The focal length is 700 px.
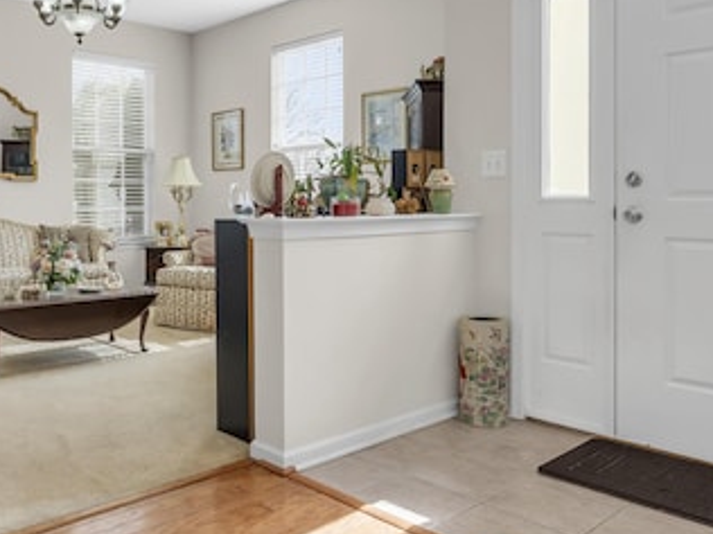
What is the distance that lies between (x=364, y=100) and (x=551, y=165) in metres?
2.89

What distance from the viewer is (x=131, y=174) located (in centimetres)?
697

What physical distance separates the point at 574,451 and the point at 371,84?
3.70 metres

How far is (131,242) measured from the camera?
6935mm

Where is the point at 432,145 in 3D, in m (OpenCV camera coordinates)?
(0.37, -0.63, 3.64)

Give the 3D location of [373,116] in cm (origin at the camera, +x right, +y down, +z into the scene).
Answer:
(12, -126, 578)

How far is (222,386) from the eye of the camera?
3029mm

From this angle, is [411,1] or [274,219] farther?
[411,1]

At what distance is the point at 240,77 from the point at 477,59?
4015 mm

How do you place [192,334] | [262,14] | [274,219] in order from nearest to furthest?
[274,219]
[192,334]
[262,14]

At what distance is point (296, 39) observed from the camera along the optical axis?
20.8ft

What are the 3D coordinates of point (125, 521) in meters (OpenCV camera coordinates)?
(-0.72, 0.79, 2.17)

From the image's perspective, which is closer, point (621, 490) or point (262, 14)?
point (621, 490)

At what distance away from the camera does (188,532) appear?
6.97ft

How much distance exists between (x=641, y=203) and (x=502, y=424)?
1.11 m

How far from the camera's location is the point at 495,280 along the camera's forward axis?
3.38 meters

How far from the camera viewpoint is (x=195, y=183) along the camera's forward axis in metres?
6.85

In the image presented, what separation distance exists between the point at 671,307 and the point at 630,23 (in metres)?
1.14

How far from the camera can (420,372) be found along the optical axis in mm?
3164

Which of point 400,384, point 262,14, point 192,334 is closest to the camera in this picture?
point 400,384

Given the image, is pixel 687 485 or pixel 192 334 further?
pixel 192 334

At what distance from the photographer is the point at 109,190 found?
6.78 metres

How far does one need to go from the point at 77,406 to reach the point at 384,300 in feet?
5.25
